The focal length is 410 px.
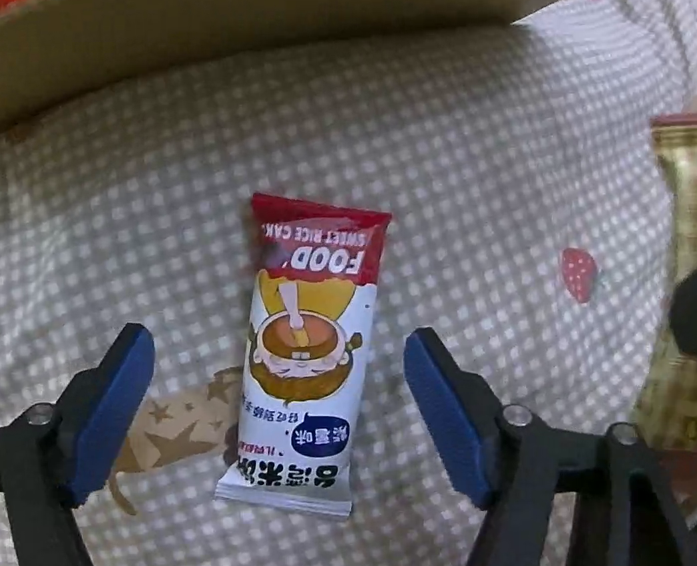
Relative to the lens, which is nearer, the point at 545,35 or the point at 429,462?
the point at 429,462

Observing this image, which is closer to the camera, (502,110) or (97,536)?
(97,536)

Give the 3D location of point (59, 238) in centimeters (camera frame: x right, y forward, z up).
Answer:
(-9.8, 11.5, 1.3)

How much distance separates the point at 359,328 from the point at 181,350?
0.183 feet

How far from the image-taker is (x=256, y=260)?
0.420ft

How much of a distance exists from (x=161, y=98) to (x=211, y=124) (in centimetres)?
2.3

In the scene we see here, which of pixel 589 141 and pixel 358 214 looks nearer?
pixel 358 214

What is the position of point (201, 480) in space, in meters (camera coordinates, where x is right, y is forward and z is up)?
(-0.044, 0.117, -0.066)

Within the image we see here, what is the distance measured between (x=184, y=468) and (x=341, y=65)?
0.154m

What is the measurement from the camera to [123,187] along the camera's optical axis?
0.122 meters

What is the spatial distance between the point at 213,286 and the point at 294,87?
0.077 meters

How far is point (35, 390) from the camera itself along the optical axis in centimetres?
10.7

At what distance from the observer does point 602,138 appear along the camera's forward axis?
6.23 inches

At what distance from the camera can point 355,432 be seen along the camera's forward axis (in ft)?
0.420

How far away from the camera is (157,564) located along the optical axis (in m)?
0.107

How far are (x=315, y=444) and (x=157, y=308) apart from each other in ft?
0.213

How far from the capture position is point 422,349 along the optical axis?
0.343ft

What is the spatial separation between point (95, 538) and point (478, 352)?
14.9 centimetres

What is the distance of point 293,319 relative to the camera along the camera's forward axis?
0.382 feet

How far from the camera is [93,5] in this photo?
63mm

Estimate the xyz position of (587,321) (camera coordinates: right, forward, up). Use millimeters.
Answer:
(98, 147, -19)
